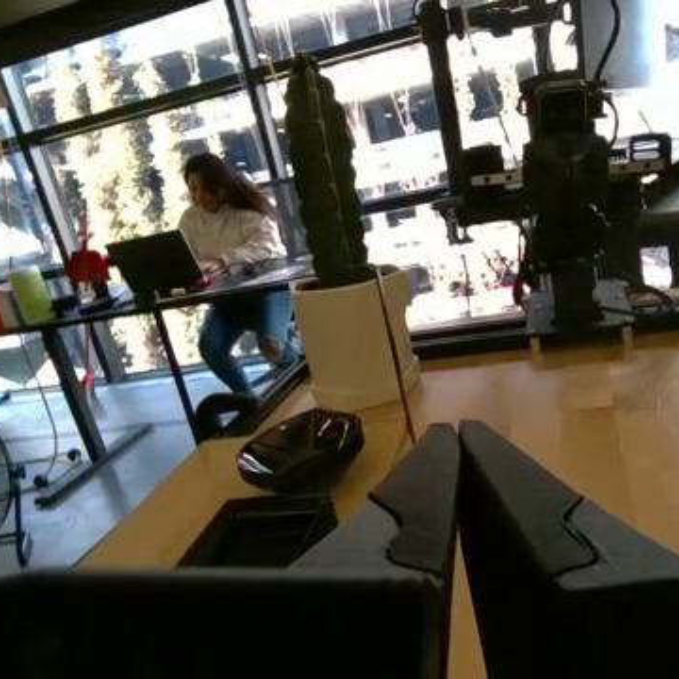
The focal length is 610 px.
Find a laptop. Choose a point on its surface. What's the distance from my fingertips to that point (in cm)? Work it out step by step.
Where the fingertips would meet: pixel (458, 451), depth ≈ 11.0 cm
Laptop: pixel (155, 261), depth ≈ 210.4 cm
Forward = object depth − fingertip depth = 210.4 − 11.0 = 199.4 cm
Right of the fingertips ≈ -86.1 cm
Down from the fingertips ≈ -31.0 cm
Distance = √(forward² + right² + down²) = √(199.4² + (-86.1)² + (-31.0)²) = 219.4 cm
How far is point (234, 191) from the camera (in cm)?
266.1
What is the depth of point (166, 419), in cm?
297.9
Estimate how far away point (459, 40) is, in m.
1.236
